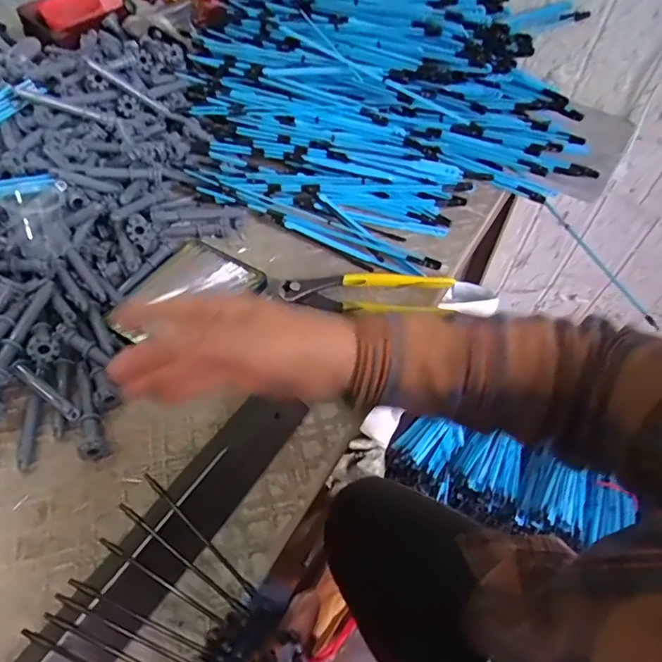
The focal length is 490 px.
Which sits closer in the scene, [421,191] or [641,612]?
[641,612]

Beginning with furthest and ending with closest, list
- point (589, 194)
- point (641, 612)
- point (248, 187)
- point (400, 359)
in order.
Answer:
point (589, 194) → point (248, 187) → point (400, 359) → point (641, 612)

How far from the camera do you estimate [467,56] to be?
0.51m

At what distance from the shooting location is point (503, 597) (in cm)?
45.3

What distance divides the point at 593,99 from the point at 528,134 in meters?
0.18

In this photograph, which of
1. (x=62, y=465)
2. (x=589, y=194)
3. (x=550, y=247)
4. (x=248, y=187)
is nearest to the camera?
(x=62, y=465)

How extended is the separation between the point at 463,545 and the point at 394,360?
327 millimetres

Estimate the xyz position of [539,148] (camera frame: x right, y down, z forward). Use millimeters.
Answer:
(228, -200, 540)

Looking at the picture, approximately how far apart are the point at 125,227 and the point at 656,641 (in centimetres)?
47.7

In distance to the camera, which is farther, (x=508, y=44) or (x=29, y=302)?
(x=508, y=44)

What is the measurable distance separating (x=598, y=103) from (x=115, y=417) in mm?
692

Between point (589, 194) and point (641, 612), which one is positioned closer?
point (641, 612)

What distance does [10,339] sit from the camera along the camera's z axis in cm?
38.2

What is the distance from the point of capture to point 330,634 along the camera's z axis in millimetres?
944

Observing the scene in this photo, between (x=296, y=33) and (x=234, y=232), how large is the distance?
9.89 inches

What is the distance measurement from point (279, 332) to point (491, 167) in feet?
1.31

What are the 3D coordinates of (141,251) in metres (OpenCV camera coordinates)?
(-0.183, -0.076, 0.473)

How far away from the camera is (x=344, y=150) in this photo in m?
0.54

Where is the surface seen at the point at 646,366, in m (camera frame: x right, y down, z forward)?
(0.190, 0.021, 0.296)

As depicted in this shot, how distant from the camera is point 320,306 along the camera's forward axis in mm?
462

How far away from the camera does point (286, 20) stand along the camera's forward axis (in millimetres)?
574

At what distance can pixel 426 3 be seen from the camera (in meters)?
0.51

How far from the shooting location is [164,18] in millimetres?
622
